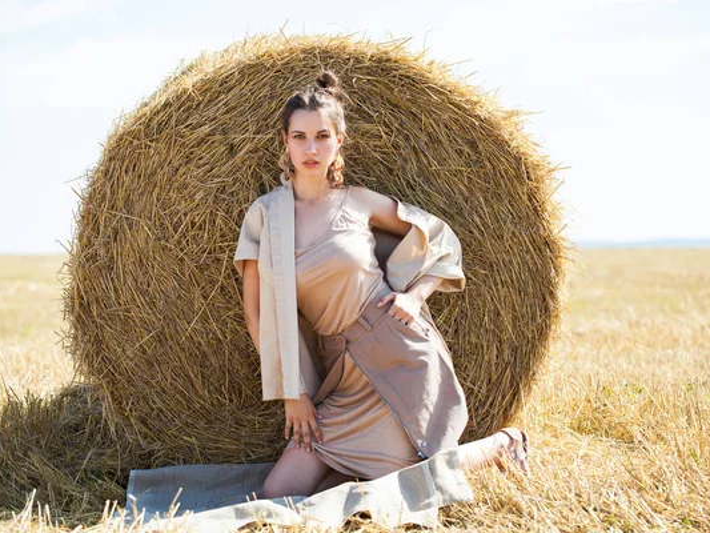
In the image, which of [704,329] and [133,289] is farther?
[704,329]

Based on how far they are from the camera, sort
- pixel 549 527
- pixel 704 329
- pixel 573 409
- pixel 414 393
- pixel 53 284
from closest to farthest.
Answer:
pixel 549 527 < pixel 414 393 < pixel 573 409 < pixel 704 329 < pixel 53 284

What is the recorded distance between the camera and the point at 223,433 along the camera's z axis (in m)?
3.78

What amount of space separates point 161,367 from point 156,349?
0.09m

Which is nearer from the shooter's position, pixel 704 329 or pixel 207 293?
pixel 207 293

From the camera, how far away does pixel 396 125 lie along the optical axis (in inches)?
143

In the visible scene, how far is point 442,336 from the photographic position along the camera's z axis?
379 centimetres

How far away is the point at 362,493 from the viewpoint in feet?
9.61

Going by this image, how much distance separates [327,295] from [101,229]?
108cm

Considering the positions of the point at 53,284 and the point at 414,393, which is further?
the point at 53,284

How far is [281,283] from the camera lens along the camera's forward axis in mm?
3214

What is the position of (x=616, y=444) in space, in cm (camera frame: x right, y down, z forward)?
(125, 85, 391)

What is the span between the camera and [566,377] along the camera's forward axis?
4.62 metres

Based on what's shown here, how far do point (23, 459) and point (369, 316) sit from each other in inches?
66.6

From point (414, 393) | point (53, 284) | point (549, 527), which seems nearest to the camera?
point (549, 527)

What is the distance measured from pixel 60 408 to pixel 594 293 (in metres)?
8.33

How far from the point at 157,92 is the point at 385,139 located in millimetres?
1051

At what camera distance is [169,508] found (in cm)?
300

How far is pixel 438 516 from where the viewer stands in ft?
9.79

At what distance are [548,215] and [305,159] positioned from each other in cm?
120

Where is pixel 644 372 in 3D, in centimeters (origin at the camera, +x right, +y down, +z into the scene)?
(171, 63, 483)

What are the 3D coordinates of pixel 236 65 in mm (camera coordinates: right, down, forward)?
(-515, -871, 3544)

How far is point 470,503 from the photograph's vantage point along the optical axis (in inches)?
119
